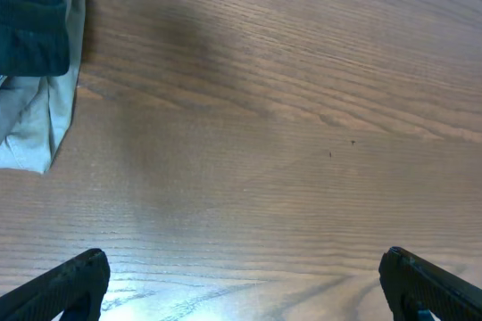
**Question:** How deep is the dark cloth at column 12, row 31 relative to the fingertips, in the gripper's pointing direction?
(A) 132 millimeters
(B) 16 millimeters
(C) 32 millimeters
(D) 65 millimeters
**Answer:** (A)

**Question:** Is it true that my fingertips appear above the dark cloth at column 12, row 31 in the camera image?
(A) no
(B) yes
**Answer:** (A)

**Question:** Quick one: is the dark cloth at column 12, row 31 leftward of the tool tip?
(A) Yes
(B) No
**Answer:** (A)

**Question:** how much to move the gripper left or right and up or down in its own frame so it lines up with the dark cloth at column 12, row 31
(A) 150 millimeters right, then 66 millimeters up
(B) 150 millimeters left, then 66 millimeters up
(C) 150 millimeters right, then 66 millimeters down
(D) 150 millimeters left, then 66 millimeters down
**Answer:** (B)

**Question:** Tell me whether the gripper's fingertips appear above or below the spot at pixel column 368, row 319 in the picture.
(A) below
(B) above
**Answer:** (B)

